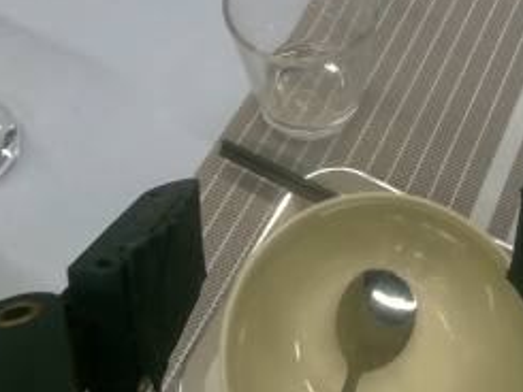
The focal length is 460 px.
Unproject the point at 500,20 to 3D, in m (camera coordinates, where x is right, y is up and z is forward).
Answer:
(0.159, 0.117, 0.287)

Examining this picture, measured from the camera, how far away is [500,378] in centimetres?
18.0

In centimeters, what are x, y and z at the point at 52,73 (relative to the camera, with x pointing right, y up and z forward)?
(-13.6, 8.1, 31.7)

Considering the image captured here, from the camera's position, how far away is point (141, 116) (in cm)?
29.7

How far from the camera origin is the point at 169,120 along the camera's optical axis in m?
0.293

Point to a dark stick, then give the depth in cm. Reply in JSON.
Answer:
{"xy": [276, 171], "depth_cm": 24.5}

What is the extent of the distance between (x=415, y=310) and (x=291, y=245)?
0.233ft

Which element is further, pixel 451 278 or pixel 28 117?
pixel 28 117

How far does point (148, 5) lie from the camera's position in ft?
1.075

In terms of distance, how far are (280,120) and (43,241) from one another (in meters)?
0.150

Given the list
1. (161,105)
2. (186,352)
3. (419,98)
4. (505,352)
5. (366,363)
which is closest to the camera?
(505,352)

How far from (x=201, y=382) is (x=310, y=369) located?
0.185ft

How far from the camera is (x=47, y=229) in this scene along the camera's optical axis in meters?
0.278

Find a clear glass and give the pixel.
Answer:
[304,37]

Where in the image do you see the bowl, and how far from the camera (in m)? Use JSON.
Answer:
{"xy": [460, 344], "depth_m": 0.209}

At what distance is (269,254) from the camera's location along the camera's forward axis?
0.189m

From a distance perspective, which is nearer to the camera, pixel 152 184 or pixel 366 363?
pixel 366 363

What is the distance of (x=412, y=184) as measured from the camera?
257 mm

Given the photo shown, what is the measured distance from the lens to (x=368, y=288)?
8.50 inches

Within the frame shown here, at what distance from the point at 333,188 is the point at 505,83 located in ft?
0.422

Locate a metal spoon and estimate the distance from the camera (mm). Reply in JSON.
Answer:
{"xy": [374, 314], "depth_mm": 209}
